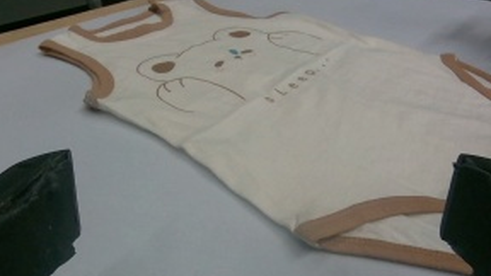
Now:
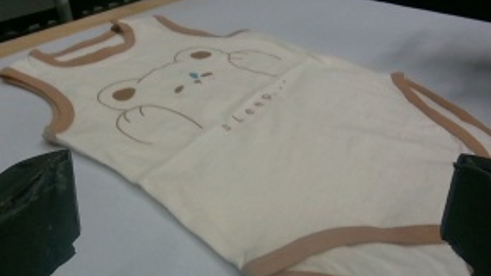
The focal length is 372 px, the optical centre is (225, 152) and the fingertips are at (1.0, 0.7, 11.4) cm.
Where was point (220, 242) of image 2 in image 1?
[270, 205]
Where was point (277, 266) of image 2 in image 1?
[331, 231]
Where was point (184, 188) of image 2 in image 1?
[229, 153]
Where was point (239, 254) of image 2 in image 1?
[290, 217]
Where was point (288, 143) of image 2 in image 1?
[336, 116]
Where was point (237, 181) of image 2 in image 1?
[284, 149]
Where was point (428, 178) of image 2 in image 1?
out of view
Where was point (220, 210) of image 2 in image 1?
[268, 175]
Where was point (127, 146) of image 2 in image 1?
[168, 113]
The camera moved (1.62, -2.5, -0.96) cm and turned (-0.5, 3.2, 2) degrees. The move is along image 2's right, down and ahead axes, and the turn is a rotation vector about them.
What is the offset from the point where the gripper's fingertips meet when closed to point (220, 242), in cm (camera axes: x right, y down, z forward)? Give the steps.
In image 1: (270, 205)
Lens distortion: small
With the camera's turn undone = (270, 205) rotated by (0.5, -3.2, -2) degrees = (251, 200)
Parallax in y = 200 - 242 = -42 px
Pixels from centre = 200 - 152 = 48 px
Depth = (focal length * move down - pixels from centre * move ahead) / parallax = (372 * (-2.5) - 48 * (-0.96)) / (-42) = (-930 - (-46.08)) / (-42) = -883.92 / (-42) = 21.0 cm
Right of the camera = (x - centre x) * depth / focal length = (220 - 225) * 21.0 / 372 = -0.3 cm
Down from the camera = (y - centre y) * depth / focal length = (242 - 152) * 21.0 / 372 = 5.1 cm
Offset = (right, down, depth) - fingertips = (-0.3, 5.1, 21.0) - (1.0, 0.7, 11.4) = (-1.3, 4.4, 9.6) cm
Between the fingers? no
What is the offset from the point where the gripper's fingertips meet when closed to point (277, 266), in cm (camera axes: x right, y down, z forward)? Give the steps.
In image 1: (331, 231)
Lens distortion: small
With the camera's turn undone = (331, 231) rotated by (0.5, -3.2, -2) degrees = (311, 223)
Parallax in y = 223 - 266 = -43 px
Pixels from centre = 223 - 152 = 71 px
Depth = (focal length * move down - pixels from centre * move ahead) / parallax = (372 * (-2.5) - 71 * (-0.96)) / (-43) = (-930 - (-68.16)) / (-43) = -861.84 / (-43) = 20.0 cm
Right of the camera = (x - centre x) * depth / focal length = (277 - 225) * 20.0 / 372 = 2.8 cm
Down from the camera = (y - centre y) * depth / focal length = (266 - 152) * 20.0 / 372 = 6.1 cm
Offset = (right, down, depth) - fingertips = (2.8, 6.1, 20.0) - (1.0, 0.7, 11.4) = (1.8, 5.4, 8.6) cm
Between the fingers? no
